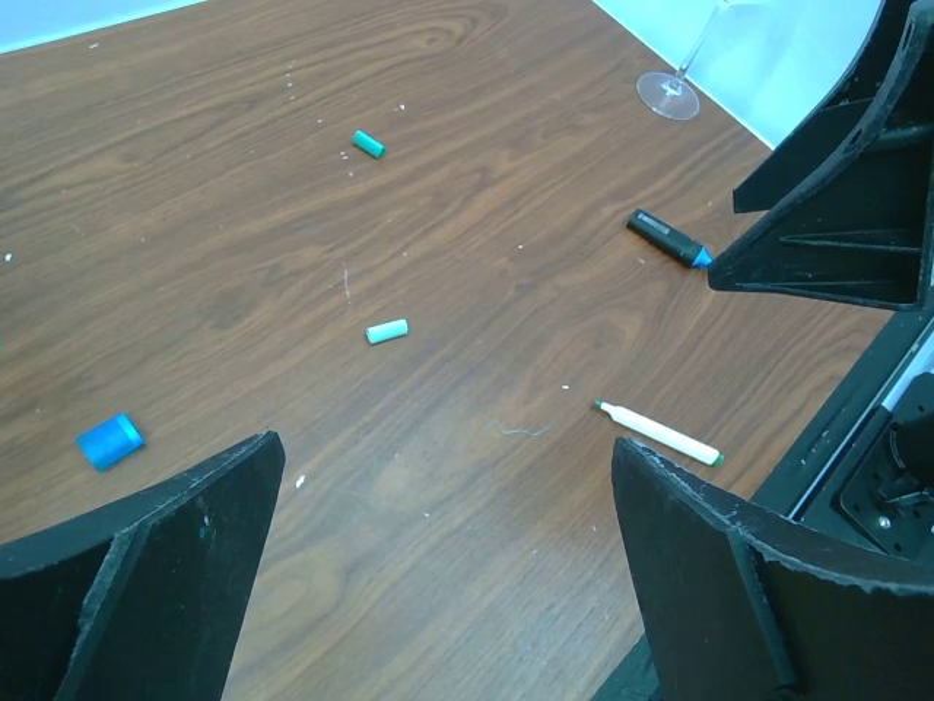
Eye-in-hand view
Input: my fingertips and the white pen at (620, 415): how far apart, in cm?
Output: 32.7 centimeters
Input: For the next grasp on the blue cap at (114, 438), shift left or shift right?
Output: left
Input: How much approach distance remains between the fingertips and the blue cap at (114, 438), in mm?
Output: 117 millimeters
